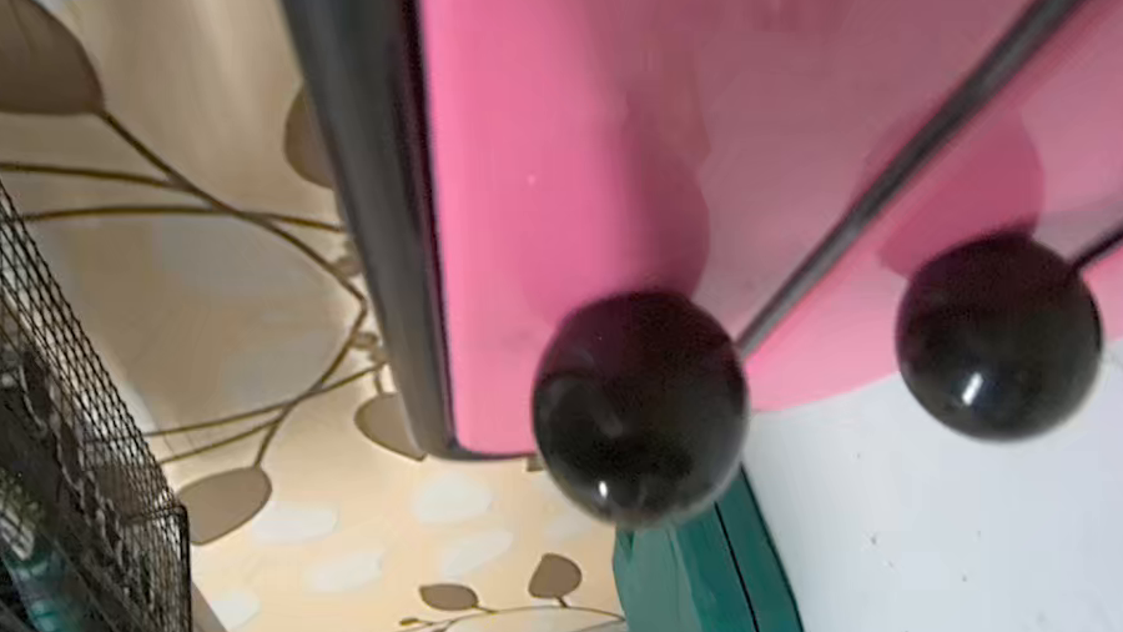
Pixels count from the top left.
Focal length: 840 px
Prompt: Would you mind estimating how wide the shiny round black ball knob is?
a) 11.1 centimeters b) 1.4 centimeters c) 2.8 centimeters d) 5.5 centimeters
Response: c) 2.8 centimeters

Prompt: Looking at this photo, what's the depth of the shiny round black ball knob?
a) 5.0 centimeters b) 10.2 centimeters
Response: b) 10.2 centimeters

